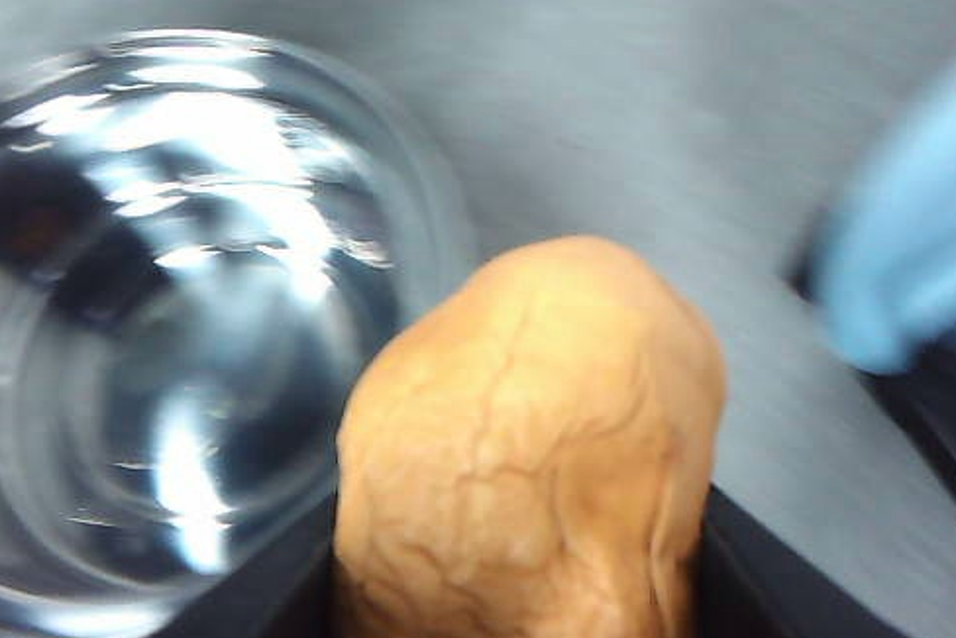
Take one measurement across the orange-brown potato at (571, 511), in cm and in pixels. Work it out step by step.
Real size ≈ 4.3 cm
Edges: (340, 502), (699, 517)
Size in the image = sqrt((699 - 340)^2 + (517 - 502)^2) = 359 px
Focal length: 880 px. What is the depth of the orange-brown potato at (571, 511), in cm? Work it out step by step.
Distance = focal length * real size / size in the image = 880 * 4.3 / 359 = 10.5 cm
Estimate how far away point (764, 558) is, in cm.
10.2
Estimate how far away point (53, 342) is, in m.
0.41
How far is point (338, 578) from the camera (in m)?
0.11
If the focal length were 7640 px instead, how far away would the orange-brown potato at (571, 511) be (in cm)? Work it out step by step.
Distance = focal length * real size / size in the image = 7640 * 4.3 / 359 = 91.5 cm
